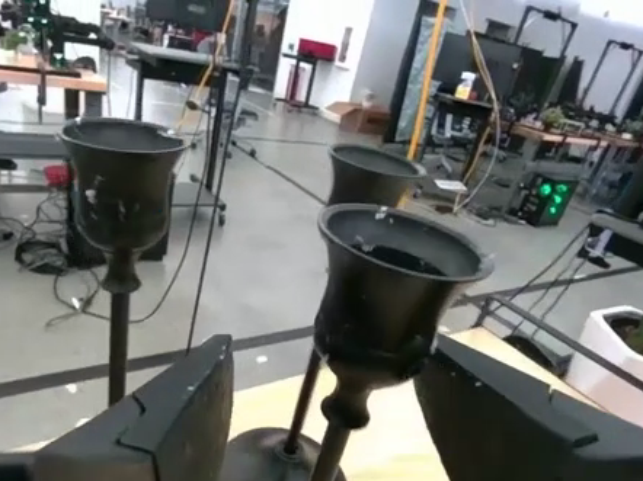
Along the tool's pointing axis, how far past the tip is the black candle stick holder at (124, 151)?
approx. 13 millimetres

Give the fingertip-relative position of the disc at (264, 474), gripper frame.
left 16 millimetres, down 110 millimetres and forward 76 millimetres

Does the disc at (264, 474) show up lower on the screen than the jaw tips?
yes

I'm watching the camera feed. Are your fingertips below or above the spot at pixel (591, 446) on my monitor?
above

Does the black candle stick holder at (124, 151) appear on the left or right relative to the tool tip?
left

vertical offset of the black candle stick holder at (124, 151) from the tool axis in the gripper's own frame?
up 43 millimetres

